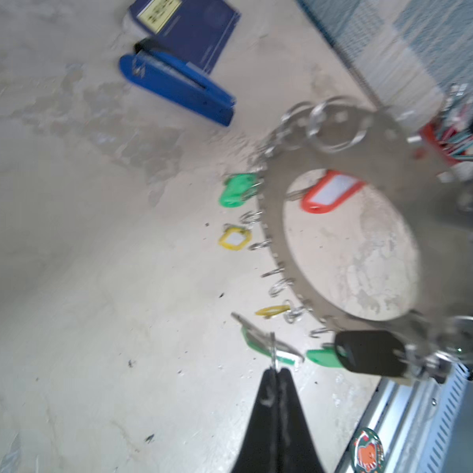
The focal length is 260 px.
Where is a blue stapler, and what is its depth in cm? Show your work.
Position in the image: (149, 67)
Endpoints: (169, 99), (191, 66)
Span in the image = √((191 - 169)² + (99 - 66)²) = 40 px
Physical span ≈ 5.6 cm
Depth = focal length × physical span / span in the image = 260 × 5.6 / 40 = 36.4 cm
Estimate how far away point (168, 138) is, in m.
0.362
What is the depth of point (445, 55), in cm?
54.2
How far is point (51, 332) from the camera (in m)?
0.244
